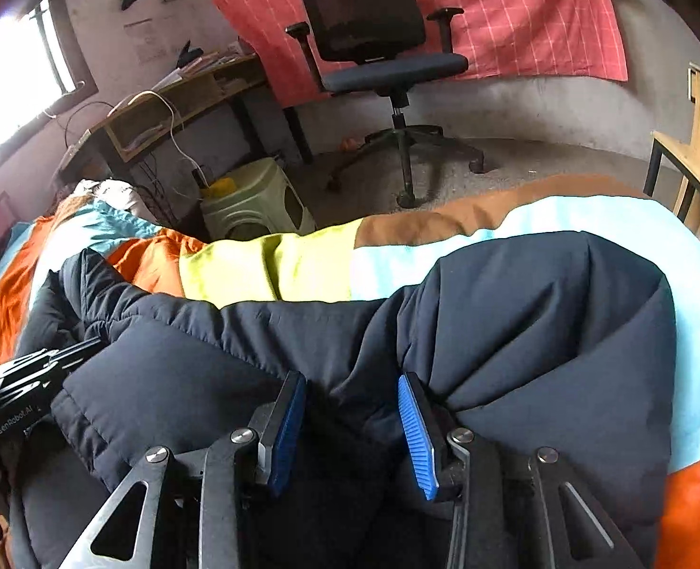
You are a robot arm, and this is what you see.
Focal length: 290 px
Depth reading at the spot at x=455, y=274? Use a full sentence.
By my estimate, the spot at x=455, y=274 is 12.0 cm from the camera.
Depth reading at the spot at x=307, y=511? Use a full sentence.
By my estimate, the spot at x=307, y=511 is 8.2 cm from the camera.
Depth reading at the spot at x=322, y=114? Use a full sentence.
By my estimate, the spot at x=322, y=114 is 138.5 cm from the camera.
